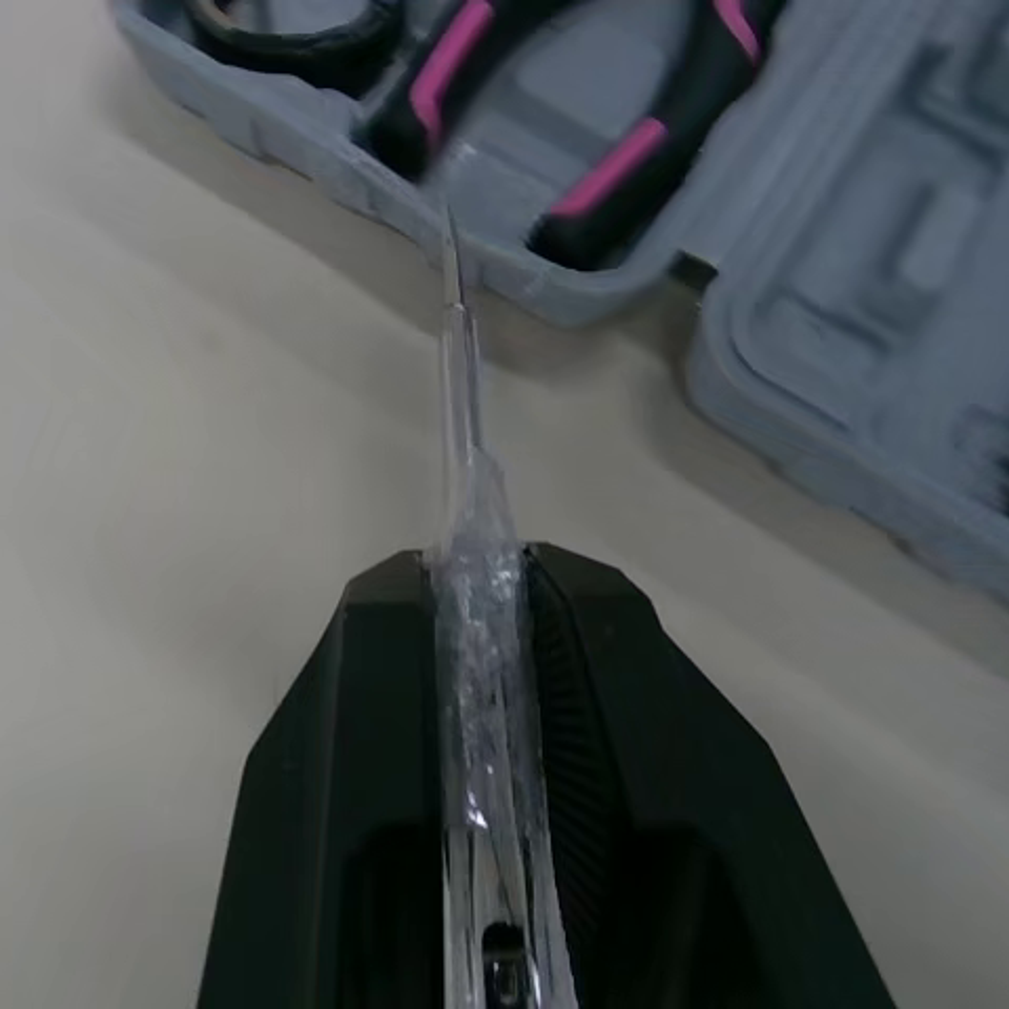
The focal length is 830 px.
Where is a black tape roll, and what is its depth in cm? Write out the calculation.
Location: (343, 57)
Endpoints: (198, 48), (396, 48)
Apparent size = 396 - 198 = 198 px
Real size: about 3.8 cm
Depth = focal length * real size / apparent size = 830 * 3.8 / 198 = 15.9 cm
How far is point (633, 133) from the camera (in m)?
0.148
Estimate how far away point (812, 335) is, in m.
0.143
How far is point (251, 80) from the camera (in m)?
0.149
